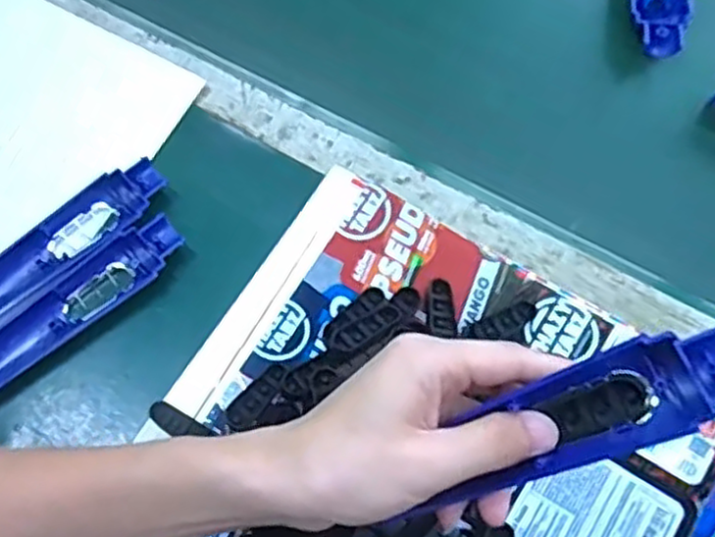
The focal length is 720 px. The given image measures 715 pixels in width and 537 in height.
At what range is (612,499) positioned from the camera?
44.0 cm

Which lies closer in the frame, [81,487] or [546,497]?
[81,487]

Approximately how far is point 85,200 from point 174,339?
0.115 metres

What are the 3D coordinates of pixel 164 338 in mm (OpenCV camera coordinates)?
(-126, 45, 448)

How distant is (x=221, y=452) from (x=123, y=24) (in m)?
0.377

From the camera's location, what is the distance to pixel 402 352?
1.041 ft

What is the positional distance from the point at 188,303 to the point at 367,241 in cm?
12.3

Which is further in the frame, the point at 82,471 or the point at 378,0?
the point at 378,0

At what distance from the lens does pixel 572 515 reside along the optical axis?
0.434 metres

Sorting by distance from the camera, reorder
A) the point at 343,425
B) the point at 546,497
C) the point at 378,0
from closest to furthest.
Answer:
the point at 343,425
the point at 546,497
the point at 378,0

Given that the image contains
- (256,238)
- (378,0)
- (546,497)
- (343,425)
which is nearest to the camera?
(343,425)

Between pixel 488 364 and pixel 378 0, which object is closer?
pixel 488 364

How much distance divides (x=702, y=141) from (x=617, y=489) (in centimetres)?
28.5

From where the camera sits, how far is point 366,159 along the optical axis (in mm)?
518

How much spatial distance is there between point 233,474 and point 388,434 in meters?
0.067

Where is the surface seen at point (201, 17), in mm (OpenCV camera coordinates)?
(-142, -224, 637)

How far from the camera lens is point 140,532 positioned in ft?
1.029

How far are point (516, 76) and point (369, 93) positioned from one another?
0.506 feet

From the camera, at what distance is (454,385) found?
1.052 ft

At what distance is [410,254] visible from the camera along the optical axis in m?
0.480

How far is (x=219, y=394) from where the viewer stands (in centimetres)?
43.3

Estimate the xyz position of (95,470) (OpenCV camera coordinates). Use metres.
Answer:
(-0.119, 0.092, 0.308)

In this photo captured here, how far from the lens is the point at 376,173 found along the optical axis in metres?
0.514
